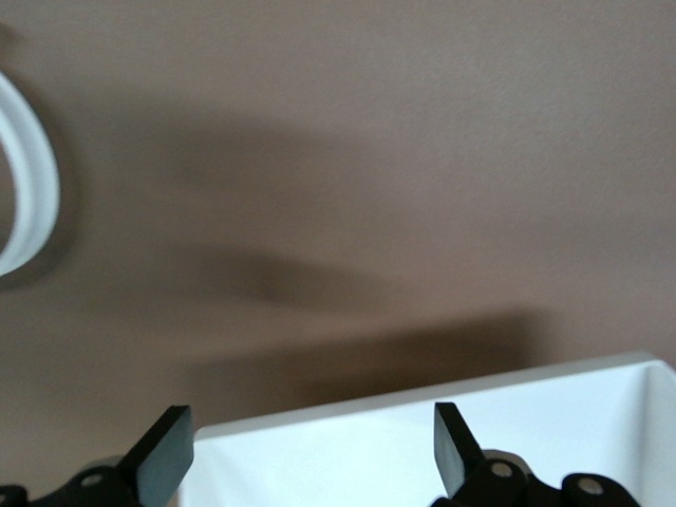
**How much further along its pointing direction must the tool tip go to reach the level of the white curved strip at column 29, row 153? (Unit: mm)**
74 millimetres.

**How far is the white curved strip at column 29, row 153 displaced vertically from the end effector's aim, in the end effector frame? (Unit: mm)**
115 millimetres up.

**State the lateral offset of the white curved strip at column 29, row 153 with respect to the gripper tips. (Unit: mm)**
165 millimetres to the left.

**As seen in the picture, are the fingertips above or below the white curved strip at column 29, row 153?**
Below.

